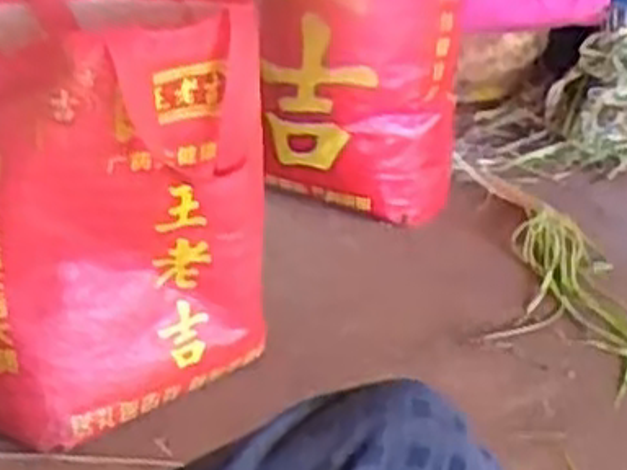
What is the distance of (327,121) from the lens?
1.401 metres

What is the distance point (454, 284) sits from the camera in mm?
1414

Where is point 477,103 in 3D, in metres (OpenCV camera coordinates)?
(0.265, -0.212, 1.804)

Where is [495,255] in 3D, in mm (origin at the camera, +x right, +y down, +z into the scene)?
(232, 26, 1423)

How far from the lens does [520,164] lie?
1620 millimetres

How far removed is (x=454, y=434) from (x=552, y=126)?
4.178 ft

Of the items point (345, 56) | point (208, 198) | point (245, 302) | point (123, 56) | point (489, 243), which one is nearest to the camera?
point (123, 56)

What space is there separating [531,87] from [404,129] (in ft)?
1.449

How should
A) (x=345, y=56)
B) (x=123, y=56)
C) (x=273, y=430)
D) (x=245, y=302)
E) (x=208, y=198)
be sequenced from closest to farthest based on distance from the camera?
(x=273, y=430)
(x=123, y=56)
(x=208, y=198)
(x=245, y=302)
(x=345, y=56)

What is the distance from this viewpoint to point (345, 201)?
1473 millimetres

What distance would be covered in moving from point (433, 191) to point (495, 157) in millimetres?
251

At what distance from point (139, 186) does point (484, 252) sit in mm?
585

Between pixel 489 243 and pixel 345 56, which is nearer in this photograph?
pixel 345 56

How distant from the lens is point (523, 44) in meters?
1.802

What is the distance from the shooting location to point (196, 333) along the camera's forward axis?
1086 millimetres

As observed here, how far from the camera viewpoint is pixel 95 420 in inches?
40.37

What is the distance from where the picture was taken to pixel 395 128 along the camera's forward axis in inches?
55.53

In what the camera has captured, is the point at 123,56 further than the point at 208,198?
No

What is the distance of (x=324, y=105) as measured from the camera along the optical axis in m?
1.391

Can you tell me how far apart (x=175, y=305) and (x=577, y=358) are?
42.2 centimetres

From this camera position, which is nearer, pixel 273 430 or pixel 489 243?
pixel 273 430

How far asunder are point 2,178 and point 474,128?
3.195 feet

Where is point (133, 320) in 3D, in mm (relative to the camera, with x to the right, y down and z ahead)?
(-167, 80, 1058)
